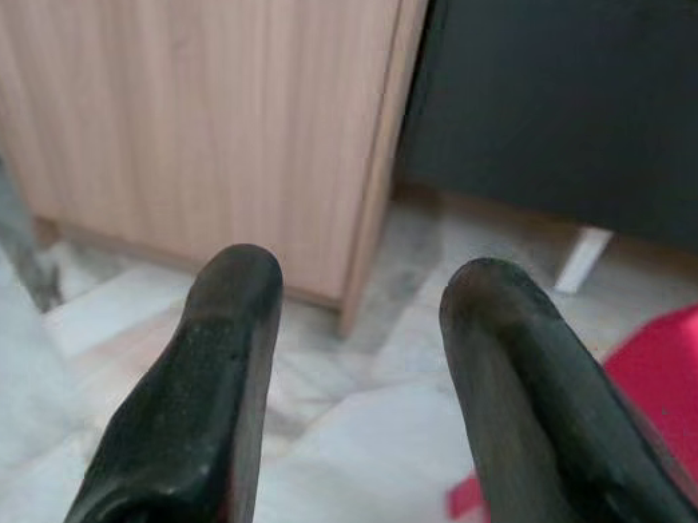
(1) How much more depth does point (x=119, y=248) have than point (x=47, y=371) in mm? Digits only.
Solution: 146
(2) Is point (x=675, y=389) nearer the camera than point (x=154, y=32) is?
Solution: yes
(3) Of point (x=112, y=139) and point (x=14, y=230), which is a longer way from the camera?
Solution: point (x=14, y=230)
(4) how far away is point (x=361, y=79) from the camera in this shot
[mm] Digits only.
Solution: 595
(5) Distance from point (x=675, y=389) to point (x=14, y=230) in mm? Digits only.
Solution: 1029
